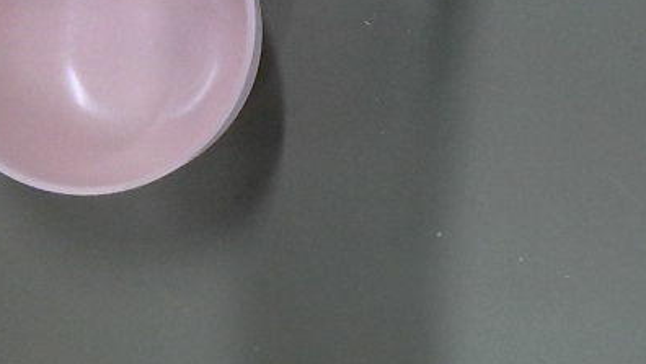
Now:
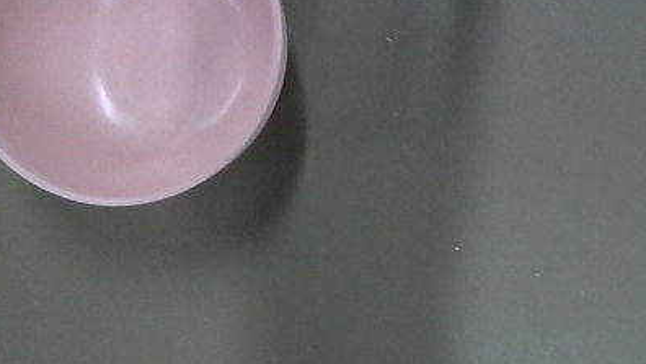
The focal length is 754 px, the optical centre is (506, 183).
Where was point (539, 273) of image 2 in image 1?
[523, 258]
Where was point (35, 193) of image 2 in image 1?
[9, 184]
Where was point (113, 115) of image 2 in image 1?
[86, 103]
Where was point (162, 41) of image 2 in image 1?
[136, 27]
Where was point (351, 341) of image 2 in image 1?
[334, 330]
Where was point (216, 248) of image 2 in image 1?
[195, 238]
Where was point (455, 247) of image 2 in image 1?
[438, 233]
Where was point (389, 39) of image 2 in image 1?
[367, 23]
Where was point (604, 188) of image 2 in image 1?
[588, 172]
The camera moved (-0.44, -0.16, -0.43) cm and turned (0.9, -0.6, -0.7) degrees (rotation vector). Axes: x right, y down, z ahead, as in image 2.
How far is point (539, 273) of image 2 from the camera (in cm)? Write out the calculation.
Same point in image 1: (523, 258)
Lens distortion: small
With the camera's turn undone = (523, 258) rotated by (-0.9, 0.6, 0.7) degrees = (530, 270)
Shift in x = 530 − 539 = -9 px, too small to triangulate
Depth by eye ≈ 35.1 cm
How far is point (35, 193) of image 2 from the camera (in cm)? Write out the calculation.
Same point in image 1: (9, 184)
Lens distortion: small
With the camera's turn undone = (9, 184) rotated by (-0.9, 0.6, 0.7) degrees = (20, 190)
Shift in x = 20 − 35 = -15 px
Pixels from centre = 20 − 506 = -486 px
Depth = (focal length × move right − pixels from centre × move ahead) ÷ shift = (754 × (-0.44) − (-486) × (-0.43)) ÷ (-15) = (-331.76 − 208.98) ÷ (-15) = -540.74 ÷ (-15) = 36.0 cm
